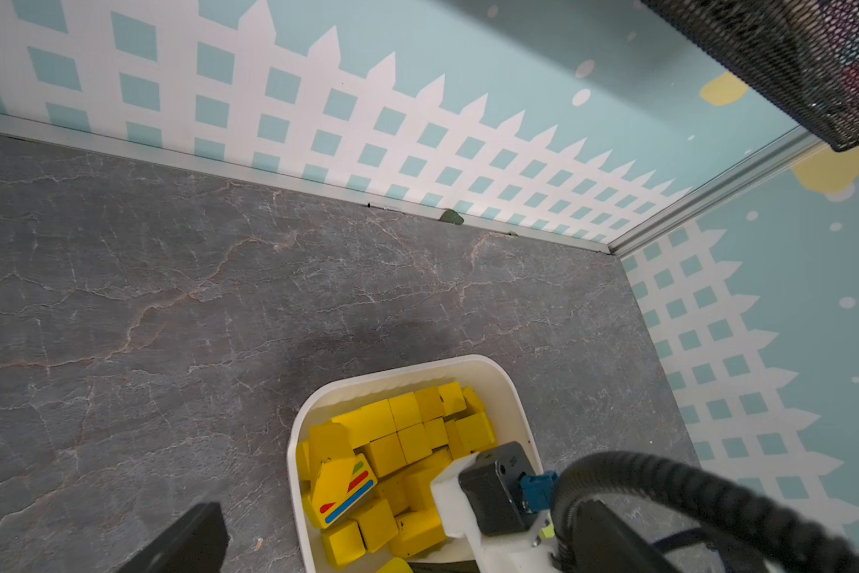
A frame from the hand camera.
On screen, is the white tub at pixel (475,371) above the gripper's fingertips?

yes

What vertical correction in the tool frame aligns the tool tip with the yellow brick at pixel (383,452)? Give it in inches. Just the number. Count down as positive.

6.5

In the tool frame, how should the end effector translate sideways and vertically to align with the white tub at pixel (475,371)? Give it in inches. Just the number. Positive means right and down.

[3.3, 5.5]

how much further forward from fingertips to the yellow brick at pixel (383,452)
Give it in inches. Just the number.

7.3

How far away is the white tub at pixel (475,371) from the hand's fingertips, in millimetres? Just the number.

314

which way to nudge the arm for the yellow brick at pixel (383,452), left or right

left

